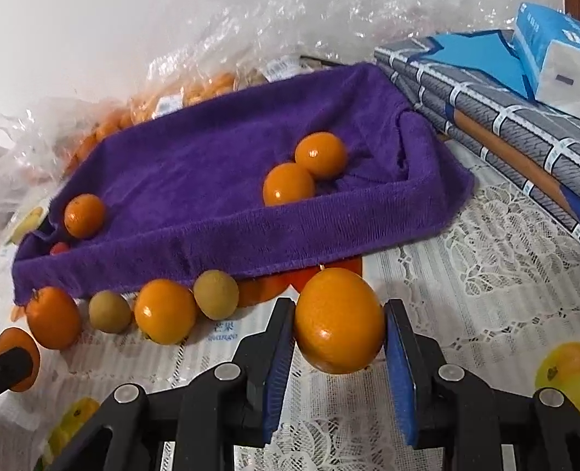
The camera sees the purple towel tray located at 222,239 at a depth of 17.4 cm.
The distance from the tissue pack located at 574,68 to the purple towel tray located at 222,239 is 26.4 cm.
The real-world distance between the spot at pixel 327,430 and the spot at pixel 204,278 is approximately 9.5 cm.
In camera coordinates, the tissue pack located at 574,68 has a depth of 15.4 cm.
